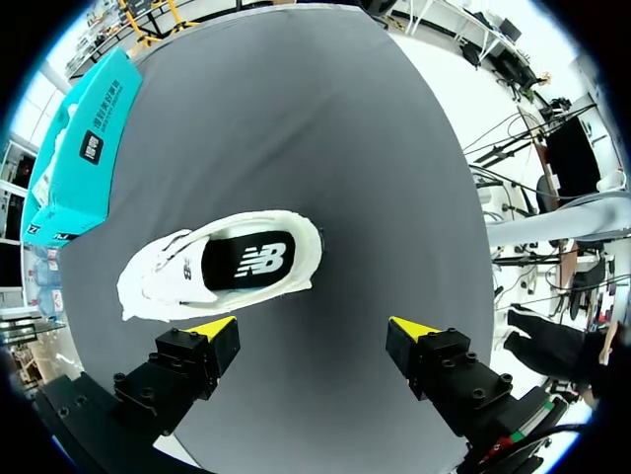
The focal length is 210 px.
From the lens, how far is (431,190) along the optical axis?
0.930ft

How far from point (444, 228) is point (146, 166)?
50.3cm

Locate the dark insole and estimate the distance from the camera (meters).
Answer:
[247, 261], 0.214 meters

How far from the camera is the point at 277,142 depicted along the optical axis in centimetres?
27.2

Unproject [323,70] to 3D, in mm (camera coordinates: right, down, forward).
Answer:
(19, -323, 295)

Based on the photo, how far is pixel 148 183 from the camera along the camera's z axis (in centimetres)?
25.2

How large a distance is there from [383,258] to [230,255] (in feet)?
0.63

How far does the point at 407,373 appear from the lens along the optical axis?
74mm

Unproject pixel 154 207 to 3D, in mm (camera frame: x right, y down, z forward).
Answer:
(-246, -53, 249)

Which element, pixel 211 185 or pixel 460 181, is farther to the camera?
pixel 460 181

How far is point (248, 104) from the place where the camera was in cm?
27.7

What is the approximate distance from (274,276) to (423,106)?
1.332ft

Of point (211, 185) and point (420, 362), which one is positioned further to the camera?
point (211, 185)

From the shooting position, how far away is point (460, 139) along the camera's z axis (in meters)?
1.20

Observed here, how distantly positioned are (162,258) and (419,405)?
0.44 metres

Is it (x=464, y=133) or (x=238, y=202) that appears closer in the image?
(x=238, y=202)

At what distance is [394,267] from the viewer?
0.27 metres

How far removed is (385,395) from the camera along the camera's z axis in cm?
24.8
